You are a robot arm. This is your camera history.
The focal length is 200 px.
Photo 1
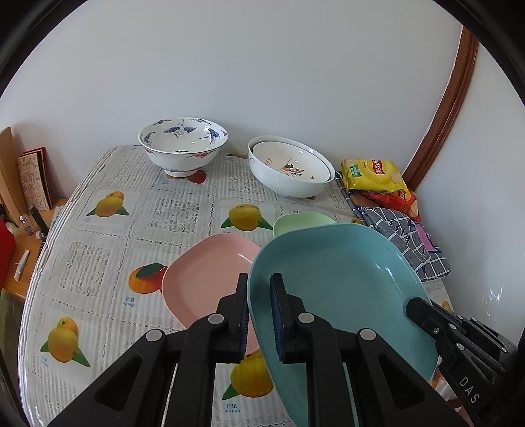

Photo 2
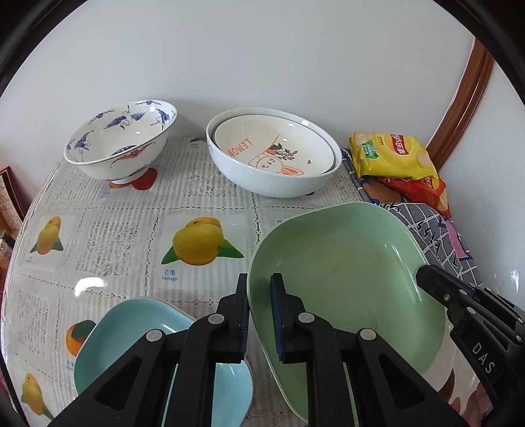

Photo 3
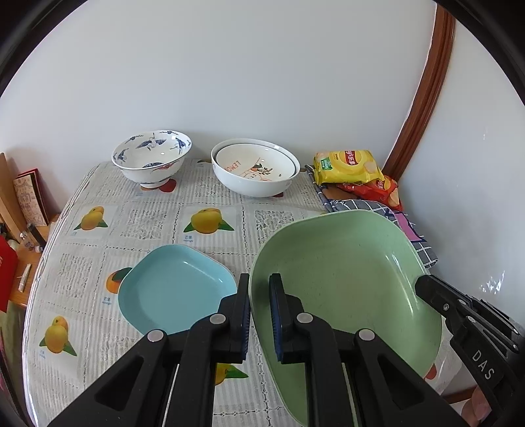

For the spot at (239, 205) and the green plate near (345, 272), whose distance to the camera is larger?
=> The spot at (239, 205).
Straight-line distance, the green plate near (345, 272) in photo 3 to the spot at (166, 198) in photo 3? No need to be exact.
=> 0.36 meters.
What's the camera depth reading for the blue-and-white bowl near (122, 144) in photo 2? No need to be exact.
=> 0.27 meters.
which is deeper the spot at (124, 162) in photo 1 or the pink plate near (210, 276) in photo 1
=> The spot at (124, 162) in photo 1.
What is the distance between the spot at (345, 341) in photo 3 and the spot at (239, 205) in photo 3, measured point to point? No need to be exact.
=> 0.35 meters.
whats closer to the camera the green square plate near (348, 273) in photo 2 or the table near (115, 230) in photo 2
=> The green square plate.
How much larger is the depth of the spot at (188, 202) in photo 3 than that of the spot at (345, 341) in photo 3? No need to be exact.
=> 0.32 meters.
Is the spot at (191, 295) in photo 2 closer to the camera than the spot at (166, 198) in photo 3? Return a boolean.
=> True
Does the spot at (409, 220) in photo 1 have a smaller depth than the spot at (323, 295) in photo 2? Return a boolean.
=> False
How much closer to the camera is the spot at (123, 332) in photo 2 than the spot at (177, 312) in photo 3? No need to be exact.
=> 0.10 meters.
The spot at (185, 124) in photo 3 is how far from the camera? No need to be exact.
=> 0.44 meters.
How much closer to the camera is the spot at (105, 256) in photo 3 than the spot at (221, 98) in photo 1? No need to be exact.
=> 0.13 meters.
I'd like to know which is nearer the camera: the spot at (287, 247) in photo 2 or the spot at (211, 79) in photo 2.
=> The spot at (287, 247) in photo 2.
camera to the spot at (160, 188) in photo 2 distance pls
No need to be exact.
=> 0.26 meters.
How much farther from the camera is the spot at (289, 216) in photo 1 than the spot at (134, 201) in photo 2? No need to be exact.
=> 0.10 meters.
